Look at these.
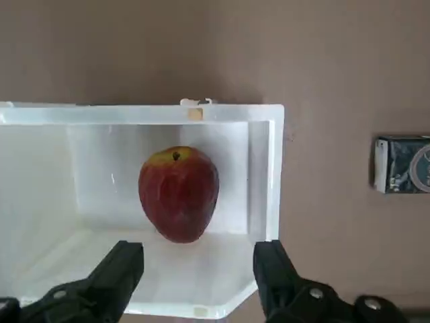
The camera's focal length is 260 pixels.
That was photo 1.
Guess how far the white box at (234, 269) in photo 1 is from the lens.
It's about 9.2 inches away.

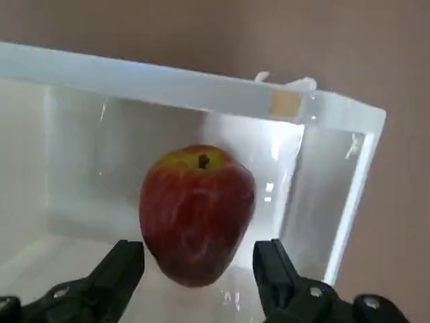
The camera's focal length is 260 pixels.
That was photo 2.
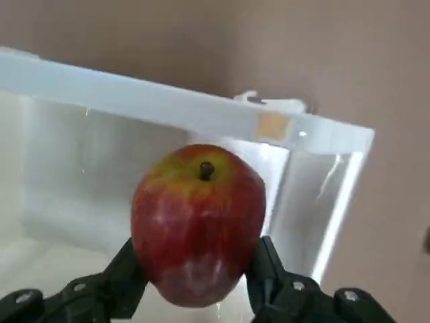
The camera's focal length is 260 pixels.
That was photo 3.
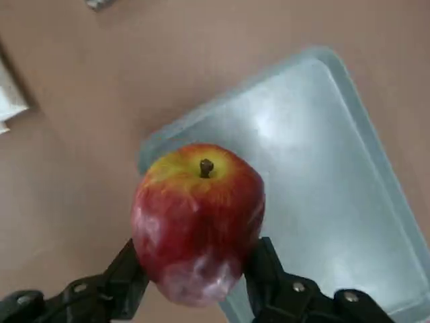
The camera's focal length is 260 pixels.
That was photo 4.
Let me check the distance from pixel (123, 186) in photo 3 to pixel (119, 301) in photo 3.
Best guess: 4.2 inches.

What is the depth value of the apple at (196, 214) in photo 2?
Maybe 5.1 inches.

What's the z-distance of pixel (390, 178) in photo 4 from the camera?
The depth is 11.4 inches.

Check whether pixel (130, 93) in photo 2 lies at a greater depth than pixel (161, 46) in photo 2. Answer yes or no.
No

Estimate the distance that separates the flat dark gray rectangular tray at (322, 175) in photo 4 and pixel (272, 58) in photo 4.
Straight line: 5.6 inches.

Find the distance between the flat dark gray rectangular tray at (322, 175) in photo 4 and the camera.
I'd estimate 11.7 inches.

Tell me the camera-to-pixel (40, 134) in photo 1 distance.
I'd say 9.6 inches.

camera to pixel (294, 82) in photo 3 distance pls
Approximately 7.1 inches.

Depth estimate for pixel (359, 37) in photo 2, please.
6.9 inches.

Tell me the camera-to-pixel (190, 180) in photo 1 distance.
Roughly 8.4 inches from the viewpoint.

